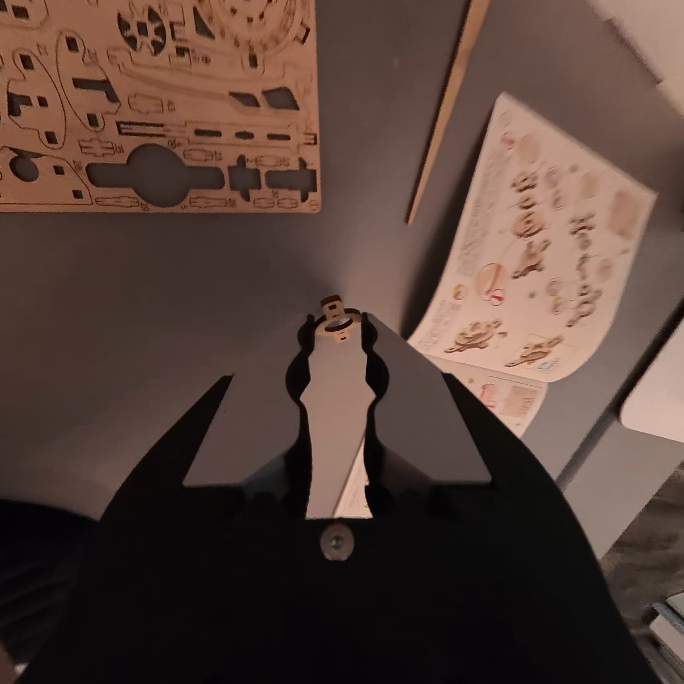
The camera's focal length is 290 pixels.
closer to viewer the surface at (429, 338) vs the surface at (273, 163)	the surface at (273, 163)
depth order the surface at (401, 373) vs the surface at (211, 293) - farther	the surface at (211, 293)
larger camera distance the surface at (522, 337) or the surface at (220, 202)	the surface at (522, 337)
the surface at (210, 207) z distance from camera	14 cm
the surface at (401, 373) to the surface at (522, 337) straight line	14 cm
